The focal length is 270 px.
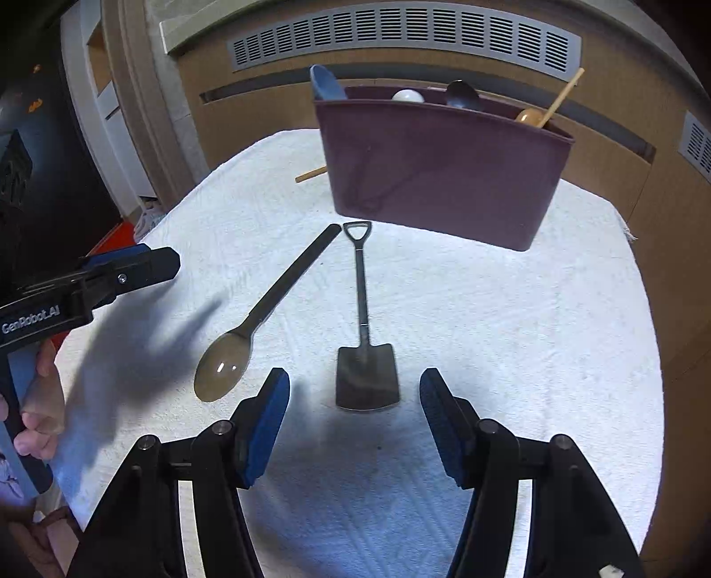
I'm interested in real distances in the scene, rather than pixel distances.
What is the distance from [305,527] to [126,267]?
156 mm

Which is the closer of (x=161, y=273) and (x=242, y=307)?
(x=161, y=273)

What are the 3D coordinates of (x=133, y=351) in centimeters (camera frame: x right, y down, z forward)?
(-17.4, 3.9, 16.1)

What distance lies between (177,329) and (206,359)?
0.04 metres

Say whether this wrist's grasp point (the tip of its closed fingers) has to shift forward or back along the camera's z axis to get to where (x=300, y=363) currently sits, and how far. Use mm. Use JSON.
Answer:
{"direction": "forward", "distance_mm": 21}

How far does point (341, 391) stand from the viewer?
0.14m

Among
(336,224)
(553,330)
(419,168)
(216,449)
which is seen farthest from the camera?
(336,224)

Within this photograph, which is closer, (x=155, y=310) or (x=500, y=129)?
(x=500, y=129)

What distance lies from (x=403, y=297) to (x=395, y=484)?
0.366 feet

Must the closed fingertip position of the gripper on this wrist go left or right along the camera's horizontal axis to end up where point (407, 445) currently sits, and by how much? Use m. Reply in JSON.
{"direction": "right", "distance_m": 0.025}

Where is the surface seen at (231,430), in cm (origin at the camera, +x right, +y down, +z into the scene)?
(-3.8, 4.0, 7.2)

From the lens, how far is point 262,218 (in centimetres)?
24.2

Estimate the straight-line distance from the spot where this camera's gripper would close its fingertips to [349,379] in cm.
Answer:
1.4

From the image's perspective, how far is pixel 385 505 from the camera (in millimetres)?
101

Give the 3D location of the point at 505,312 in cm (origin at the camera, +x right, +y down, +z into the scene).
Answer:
(9.9, 0.7, 16.0)

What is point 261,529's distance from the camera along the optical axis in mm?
93

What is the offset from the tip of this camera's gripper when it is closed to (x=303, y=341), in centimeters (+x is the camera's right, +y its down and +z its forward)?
(-3.1, -1.3, 3.0)

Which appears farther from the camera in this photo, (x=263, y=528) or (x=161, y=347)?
(x=161, y=347)

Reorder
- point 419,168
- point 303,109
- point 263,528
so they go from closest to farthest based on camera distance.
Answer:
point 263,528 → point 419,168 → point 303,109

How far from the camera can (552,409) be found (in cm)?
11.6

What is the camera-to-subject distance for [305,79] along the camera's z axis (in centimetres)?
35.2

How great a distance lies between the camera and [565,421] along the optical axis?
110mm

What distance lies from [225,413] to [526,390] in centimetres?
17.1

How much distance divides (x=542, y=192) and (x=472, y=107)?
0.09m

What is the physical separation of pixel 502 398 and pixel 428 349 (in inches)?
2.03

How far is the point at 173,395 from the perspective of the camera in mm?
140

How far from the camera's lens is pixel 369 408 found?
13.2 centimetres
